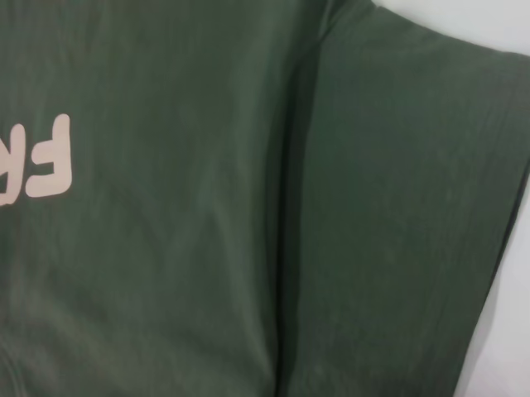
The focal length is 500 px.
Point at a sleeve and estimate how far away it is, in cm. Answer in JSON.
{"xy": [406, 215], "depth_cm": 21.4}
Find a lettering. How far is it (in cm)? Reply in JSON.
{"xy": [45, 161], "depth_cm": 29.9}
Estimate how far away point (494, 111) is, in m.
0.207
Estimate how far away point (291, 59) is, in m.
0.244
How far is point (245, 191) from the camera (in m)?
0.242
